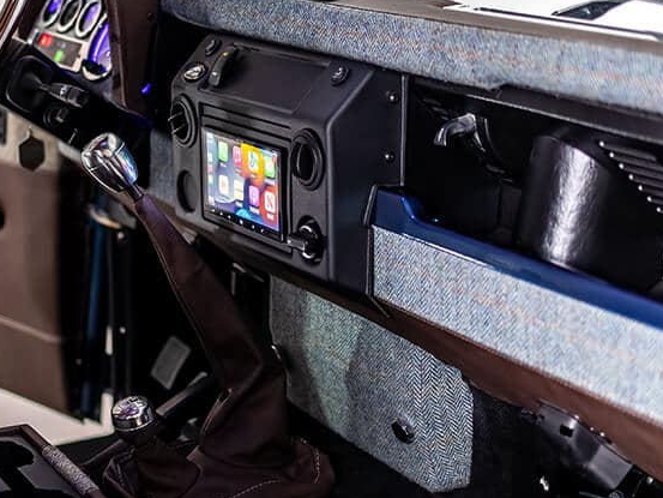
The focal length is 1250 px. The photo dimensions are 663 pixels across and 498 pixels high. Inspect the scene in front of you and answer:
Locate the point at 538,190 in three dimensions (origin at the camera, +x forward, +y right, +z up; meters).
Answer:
(1.65, 0.27, 0.08)

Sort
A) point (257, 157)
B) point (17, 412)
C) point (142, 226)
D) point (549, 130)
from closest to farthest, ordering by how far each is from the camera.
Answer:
point (549, 130)
point (257, 157)
point (142, 226)
point (17, 412)

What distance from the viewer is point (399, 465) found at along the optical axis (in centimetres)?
235

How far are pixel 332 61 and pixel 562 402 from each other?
1.99 feet

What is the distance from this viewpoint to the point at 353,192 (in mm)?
1859

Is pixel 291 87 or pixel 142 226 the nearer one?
pixel 291 87

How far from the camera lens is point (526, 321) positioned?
1.61 m

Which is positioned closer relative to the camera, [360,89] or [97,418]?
[360,89]

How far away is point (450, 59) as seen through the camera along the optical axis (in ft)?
5.40

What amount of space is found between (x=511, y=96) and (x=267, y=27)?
57 centimetres

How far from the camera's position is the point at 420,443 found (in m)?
2.28

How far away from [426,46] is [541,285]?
359 mm

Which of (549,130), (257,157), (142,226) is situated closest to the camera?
(549,130)

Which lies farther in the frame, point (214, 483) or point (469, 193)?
point (214, 483)

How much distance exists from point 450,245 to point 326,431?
879 mm

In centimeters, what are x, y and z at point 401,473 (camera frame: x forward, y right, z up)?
(235, 13, -41)

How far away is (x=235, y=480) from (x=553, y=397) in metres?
0.83

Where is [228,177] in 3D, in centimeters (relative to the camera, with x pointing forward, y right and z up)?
(211, -17, 12)

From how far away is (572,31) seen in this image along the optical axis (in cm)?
155

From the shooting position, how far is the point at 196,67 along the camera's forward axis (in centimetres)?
214

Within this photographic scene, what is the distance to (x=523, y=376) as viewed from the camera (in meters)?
1.70

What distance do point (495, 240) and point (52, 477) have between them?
76 centimetres

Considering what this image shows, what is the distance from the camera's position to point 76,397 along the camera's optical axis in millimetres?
2840
